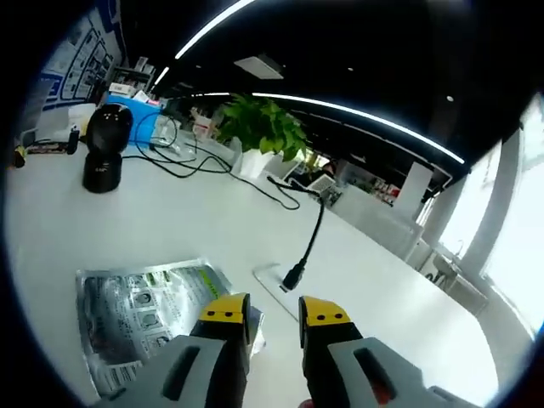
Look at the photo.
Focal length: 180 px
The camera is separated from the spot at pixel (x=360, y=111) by 3330 mm.
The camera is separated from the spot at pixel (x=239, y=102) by 556 mm.
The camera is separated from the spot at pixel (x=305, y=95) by 3893 mm.
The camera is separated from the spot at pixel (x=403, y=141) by 3564 mm.
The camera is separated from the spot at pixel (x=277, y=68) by 2974 mm.
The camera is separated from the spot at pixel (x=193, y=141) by 914 mm.
